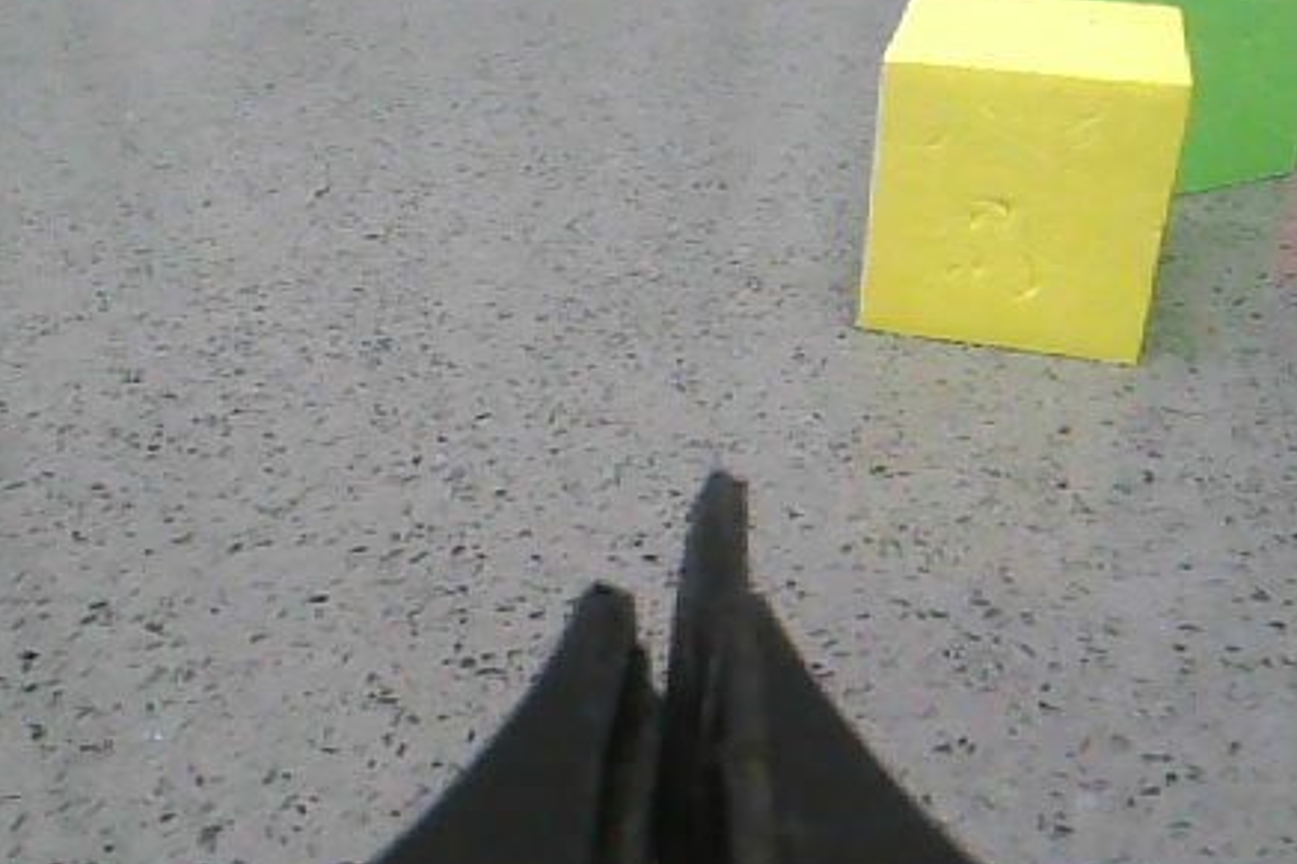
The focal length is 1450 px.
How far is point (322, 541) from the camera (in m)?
0.248
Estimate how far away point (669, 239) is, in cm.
36.4
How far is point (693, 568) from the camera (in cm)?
12.5
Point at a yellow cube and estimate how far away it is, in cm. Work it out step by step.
Pixel: (1031, 111)
Edges: (876, 149), (1170, 187)
Apparent size = √((1170 - 876)² + (187 - 149)²) = 296 px
Actual size ≈ 5.9 cm
Distance = focal length · actual size / apparent size = 1450 · 5.9 / 296 = 28.9 cm
